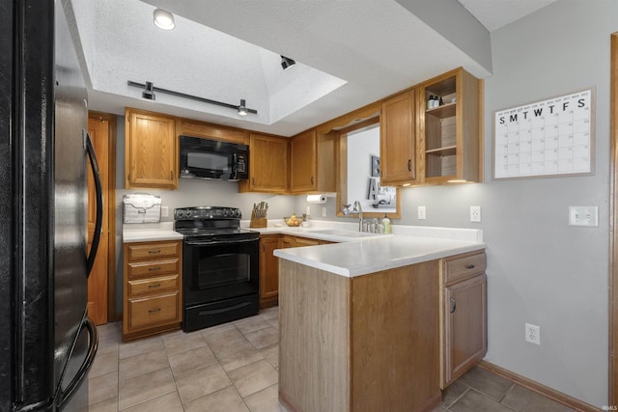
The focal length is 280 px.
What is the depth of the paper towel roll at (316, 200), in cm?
350.2
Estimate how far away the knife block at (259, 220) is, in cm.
372.3
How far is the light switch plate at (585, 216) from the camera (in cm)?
163.4
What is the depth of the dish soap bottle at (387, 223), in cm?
266.2
